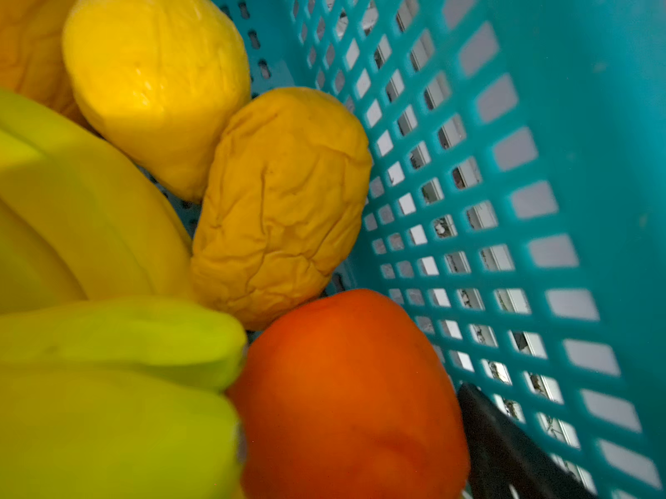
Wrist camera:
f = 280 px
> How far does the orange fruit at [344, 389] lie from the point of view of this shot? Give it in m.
Approximately 0.068 m.
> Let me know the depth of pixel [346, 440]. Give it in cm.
Pixel [346, 440] sits about 6.5 cm away.
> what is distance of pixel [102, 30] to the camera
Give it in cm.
Close to 7.5 cm.
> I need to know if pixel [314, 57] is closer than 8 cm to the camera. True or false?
false
